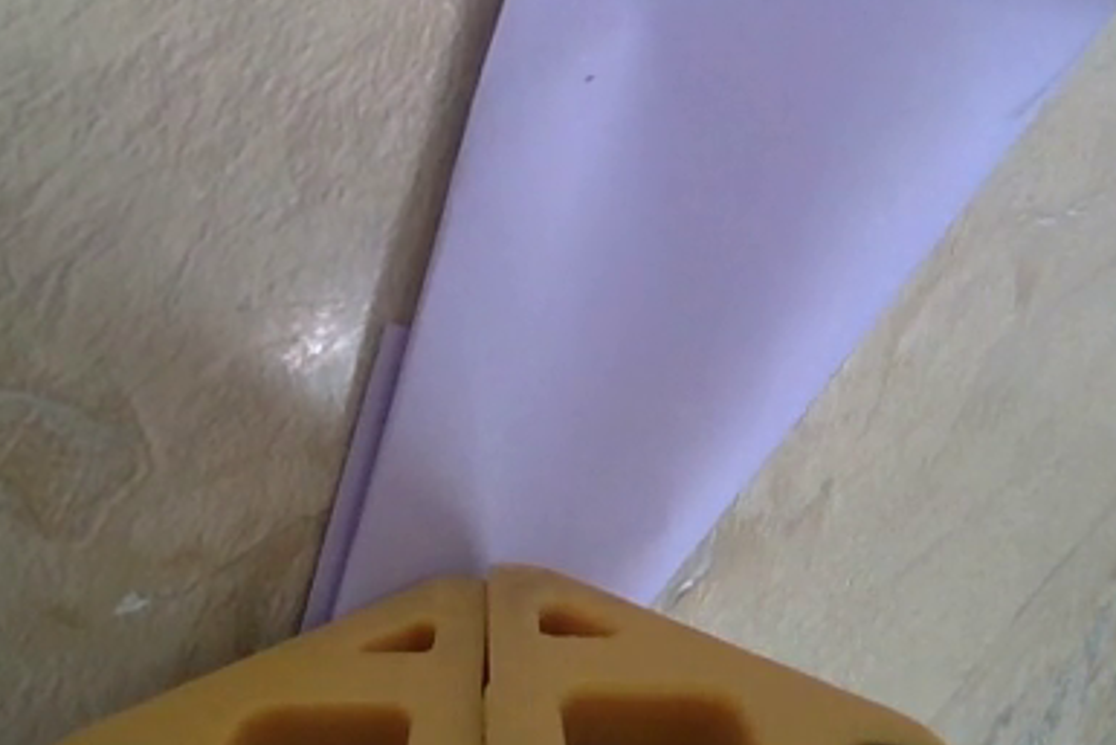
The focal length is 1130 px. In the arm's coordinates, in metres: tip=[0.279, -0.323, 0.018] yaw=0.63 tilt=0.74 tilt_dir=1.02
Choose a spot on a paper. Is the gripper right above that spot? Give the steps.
Paper: at (801, 100)
Where the gripper would land: (467, 612)
Error right in the image: about 0.023 m
Error up in the image: about 0.043 m
Image right, in the arm's axes = (cos(yaw), sin(yaw)) = (cos(0.63), sin(0.63)) = (0.808, 0.589)
Image up, in the arm's axes = (-sin(yaw), cos(yaw)) = (-0.589, 0.808)
Move = error right * image right + error up * image up = 0.023 * (0.808, 0.589) + 0.043 * (-0.589, 0.808) = (-0.007, 0.048) m
New position = tip + move = (0.279, -0.323) + (-0.007, 0.048) = (0.272, -0.275) m
Length of the move = sqrt((-0.007)^2 + 0.048^2) = 0.049 m
Lined up (within 0.02 m)? 0.049 >= 0.02, so no
